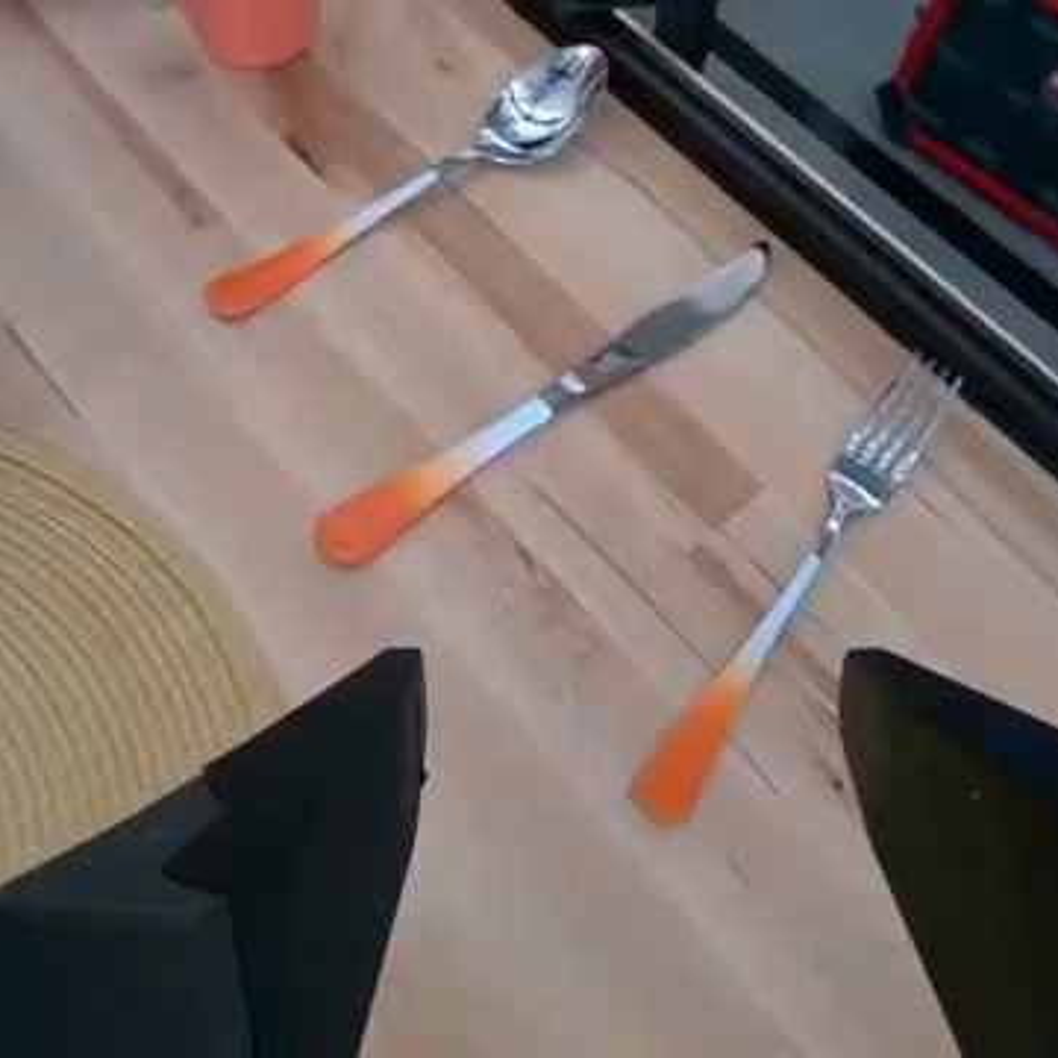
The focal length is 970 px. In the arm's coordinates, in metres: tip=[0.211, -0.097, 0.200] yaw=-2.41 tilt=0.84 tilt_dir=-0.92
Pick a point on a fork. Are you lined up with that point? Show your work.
Fork: pixel (877, 456)
Spot straight below the gripper: (530, 907)
Error right in the picture ≈ 0.133 m
Error up in the picture ≈ 0.167 m
Picture right, in the arm's axes = (cos(yaw), sin(yaw)) = (cos(-2.41), sin(-2.41)) = (-0.744, -0.668)
Picture up, in the arm's axes = (-sin(yaw), cos(yaw)) = (0.668, -0.744)
Move = error right × picture right + error up × picture up = 0.133 × (-0.744, -0.668) + 0.167 × (0.668, -0.744) = (0.013, -0.213) m
New position = tip + move = (0.211, -0.097) + (0.013, -0.213) = (0.224, -0.310) m
Length of the move = √(0.013² + (-0.213)²) = 0.213 m
Lined up (within 0.02 m)? 0.213 ≥ 0.02, so no
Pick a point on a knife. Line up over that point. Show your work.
Knife: pixel (362, 527)
Spot straight below the gripper: (530, 907)
Error right in the picture ≈ -0.063 m
Error up in the picture ≈ 0.126 m
Picture right, in the arm's axes = (cos(yaw), sin(yaw)) = (cos(-2.41), sin(-2.41)) = (-0.744, -0.668)
Picture up, in the arm's axes = (-sin(yaw), cos(yaw)) = (0.668, -0.744)
Move = error right × picture right + error up × picture up = -0.063 × (-0.744, -0.668) + 0.126 × (0.668, -0.744) = (0.131, -0.052) m
New position = tip + move = (0.211, -0.097) + (0.131, -0.052) = (0.342, -0.149) m
Length of the move = √(0.131² + (-0.052)²) = 0.141 m
Lined up to begin with (within 0.02 m)? 0.141 ≥ 0.02, so no
